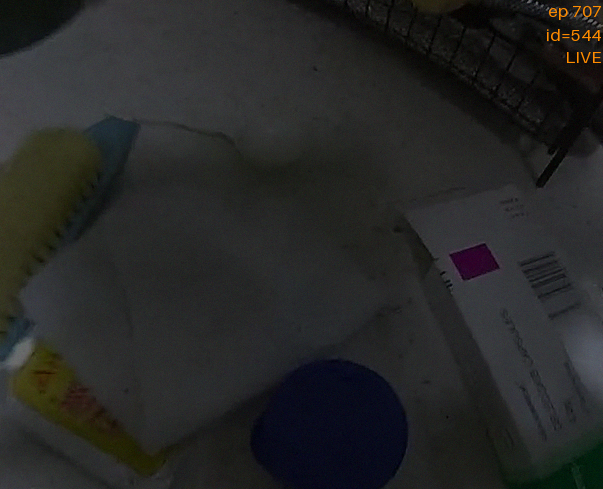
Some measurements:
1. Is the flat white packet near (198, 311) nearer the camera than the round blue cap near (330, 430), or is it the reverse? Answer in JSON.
{"value": "round blue cap"}
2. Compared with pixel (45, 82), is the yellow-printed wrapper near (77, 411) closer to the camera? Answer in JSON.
{"value": true}
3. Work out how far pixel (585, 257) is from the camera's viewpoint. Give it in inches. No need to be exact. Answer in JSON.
{"value_in": 7}
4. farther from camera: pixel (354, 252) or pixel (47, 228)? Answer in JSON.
{"value": "pixel (354, 252)"}
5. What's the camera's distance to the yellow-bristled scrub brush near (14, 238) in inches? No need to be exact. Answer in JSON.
{"value_in": 5}
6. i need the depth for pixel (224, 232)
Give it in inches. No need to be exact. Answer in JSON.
{"value_in": 6}
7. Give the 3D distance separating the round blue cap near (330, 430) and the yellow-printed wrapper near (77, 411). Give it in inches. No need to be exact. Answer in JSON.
{"value_in": 3}
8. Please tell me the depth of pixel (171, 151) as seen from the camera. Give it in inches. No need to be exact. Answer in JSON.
{"value_in": 7}
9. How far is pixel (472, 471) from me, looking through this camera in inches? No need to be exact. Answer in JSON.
{"value_in": 5}
